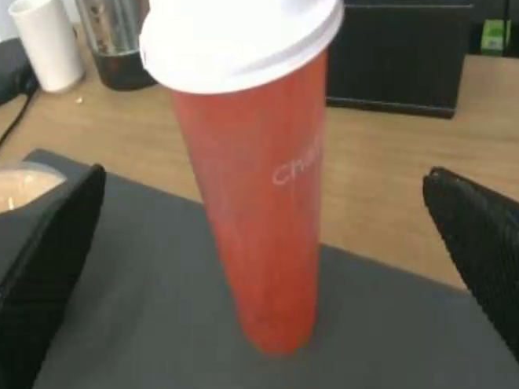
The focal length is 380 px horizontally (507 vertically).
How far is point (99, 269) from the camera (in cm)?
33.8
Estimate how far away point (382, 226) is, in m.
0.308
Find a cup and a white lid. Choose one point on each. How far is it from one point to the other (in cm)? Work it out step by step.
Cup: at (38, 12), depth ≈ 50.6 cm
White lid: at (232, 23), depth ≈ 13.8 cm
Difference across the image ≈ 28.3 cm
Depth difference = 50.6 − 13.8 = 36.8 cm
Distance = √(difference across the image² + depth difference²) = √(28.3² + 36.8²) = 46.4 cm
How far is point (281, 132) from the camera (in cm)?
15.5
